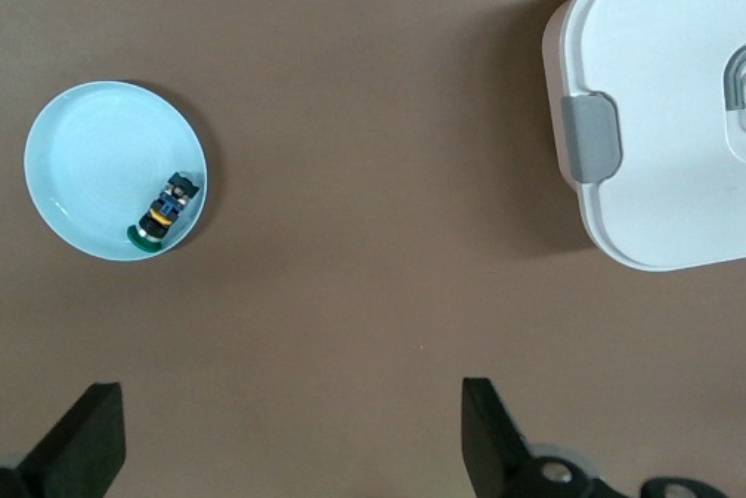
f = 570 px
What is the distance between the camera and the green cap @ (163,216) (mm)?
Somewhere near 557 millimetres.
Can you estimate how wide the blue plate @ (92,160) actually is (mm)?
Roughly 185 millimetres.
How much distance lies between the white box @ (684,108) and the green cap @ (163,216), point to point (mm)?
Somewhere around 451 millimetres.
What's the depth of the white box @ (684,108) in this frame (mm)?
That's 402 millimetres.
